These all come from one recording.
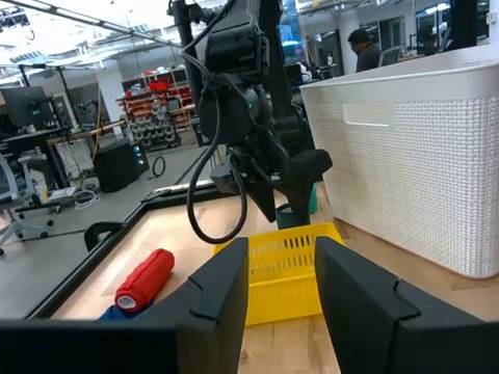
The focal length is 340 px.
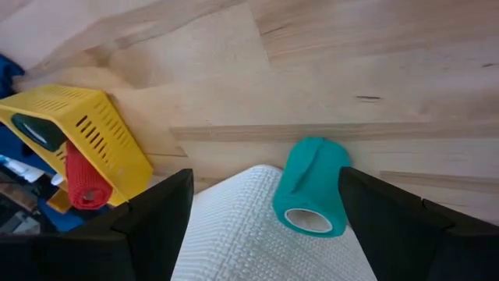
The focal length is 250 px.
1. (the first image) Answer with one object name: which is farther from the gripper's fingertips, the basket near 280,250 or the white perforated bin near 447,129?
The basket.
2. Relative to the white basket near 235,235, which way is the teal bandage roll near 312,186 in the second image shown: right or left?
Right.
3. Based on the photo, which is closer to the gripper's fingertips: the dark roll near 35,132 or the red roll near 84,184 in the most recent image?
The red roll.
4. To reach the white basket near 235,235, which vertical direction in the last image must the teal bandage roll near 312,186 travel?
Down.
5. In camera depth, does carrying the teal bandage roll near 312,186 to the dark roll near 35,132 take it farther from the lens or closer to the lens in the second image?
Farther.
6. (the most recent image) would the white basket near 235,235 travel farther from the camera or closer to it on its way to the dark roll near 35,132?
Farther.
